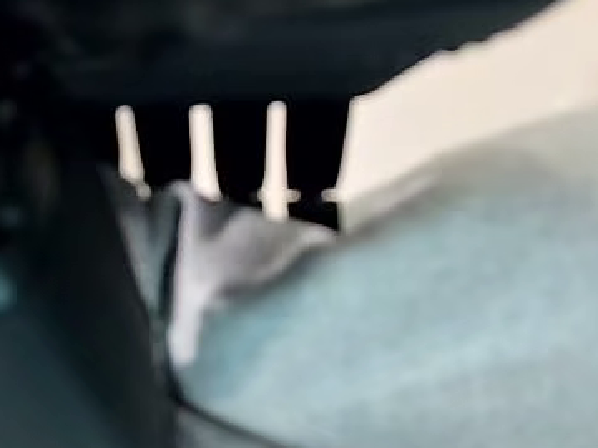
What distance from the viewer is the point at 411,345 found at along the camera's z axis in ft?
0.33

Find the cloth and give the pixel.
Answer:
(479, 317)

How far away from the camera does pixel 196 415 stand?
0.339 feet

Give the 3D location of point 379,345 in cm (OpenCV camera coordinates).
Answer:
(1.5, 2.3, 9.9)

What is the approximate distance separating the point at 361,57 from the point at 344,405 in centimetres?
6.6

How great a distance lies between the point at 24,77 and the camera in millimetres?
56

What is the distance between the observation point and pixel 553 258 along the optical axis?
10.4cm

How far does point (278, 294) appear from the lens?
99 millimetres

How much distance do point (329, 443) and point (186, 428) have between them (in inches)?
1.14

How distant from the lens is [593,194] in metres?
0.11

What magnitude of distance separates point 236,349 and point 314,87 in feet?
0.18

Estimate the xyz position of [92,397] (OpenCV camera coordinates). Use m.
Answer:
(-0.030, 0.025, 0.070)

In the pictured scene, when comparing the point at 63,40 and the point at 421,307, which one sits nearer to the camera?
the point at 63,40

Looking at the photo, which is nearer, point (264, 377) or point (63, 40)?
point (63, 40)

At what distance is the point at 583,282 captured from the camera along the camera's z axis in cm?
10.4

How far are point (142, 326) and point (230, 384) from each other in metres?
0.03

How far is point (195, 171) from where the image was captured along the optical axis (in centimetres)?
12.8
